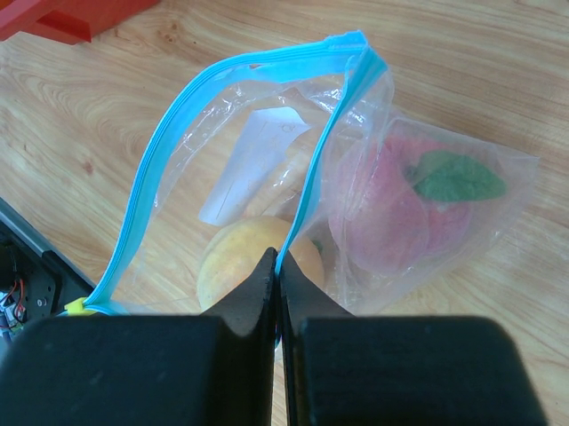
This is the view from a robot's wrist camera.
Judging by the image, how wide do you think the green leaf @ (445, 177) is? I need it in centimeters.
Approx. 2.8 cm.
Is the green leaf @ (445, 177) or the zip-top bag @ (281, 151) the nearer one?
The green leaf.
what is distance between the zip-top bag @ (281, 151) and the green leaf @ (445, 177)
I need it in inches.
Approx. 4.4 in.
